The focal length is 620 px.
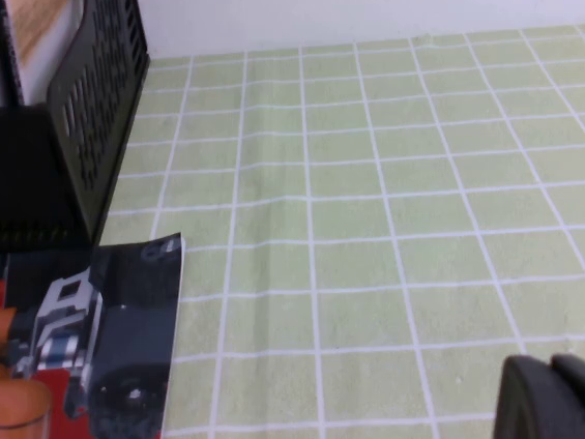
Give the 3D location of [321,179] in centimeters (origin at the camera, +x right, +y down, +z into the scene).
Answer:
(1.9, -2.6, 40.8)

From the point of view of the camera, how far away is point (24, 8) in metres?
0.303

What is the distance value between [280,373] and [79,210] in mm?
140

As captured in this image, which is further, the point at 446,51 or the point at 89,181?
the point at 446,51

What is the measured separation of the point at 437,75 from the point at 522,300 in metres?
0.239

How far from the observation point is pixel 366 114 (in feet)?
1.524

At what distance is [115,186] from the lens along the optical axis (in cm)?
41.1

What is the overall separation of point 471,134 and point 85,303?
27.9cm

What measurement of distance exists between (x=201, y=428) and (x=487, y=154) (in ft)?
0.855

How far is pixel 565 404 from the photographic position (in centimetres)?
9.4

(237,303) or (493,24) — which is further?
(493,24)

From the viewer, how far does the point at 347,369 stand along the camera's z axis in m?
0.296

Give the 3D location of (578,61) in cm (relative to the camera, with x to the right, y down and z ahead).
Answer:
(22.8, -12.6, 50.6)

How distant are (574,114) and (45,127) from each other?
354 millimetres

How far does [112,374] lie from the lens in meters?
0.297

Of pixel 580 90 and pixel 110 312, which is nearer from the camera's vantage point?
pixel 110 312

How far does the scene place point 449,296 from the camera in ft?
1.075

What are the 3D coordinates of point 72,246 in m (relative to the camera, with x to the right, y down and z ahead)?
(-0.124, 0.016, 0.355)

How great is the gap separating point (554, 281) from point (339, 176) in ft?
0.477

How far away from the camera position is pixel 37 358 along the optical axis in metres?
0.305

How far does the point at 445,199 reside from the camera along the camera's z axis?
38.7 cm
